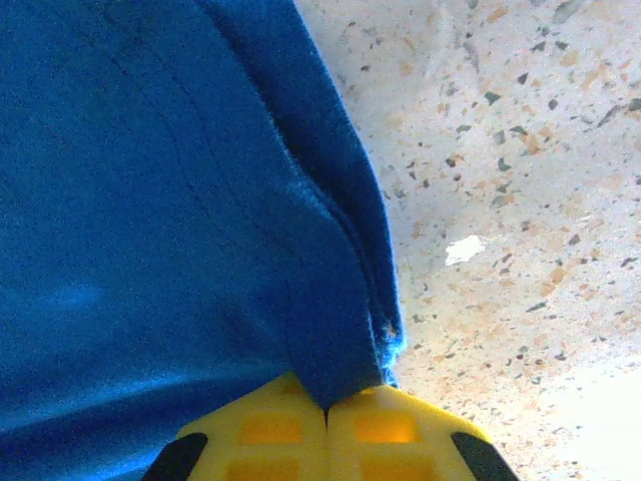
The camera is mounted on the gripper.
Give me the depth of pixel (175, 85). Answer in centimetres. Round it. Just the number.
7

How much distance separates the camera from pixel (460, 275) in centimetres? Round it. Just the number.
9

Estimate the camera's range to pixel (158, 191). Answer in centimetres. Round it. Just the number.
8

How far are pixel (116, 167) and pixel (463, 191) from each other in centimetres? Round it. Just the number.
7

